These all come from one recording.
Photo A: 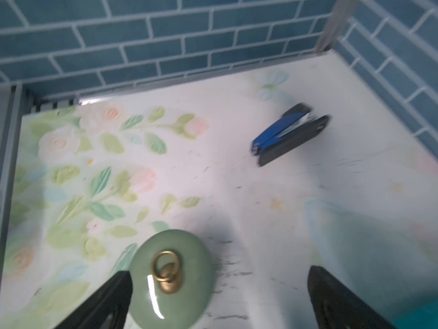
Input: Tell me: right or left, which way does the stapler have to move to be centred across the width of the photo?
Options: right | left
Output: left
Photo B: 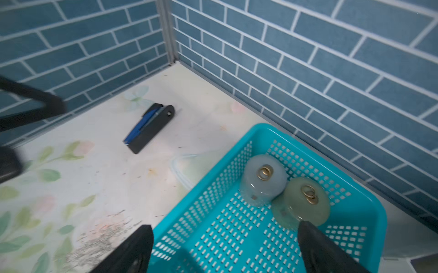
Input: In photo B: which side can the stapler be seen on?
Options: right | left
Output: left
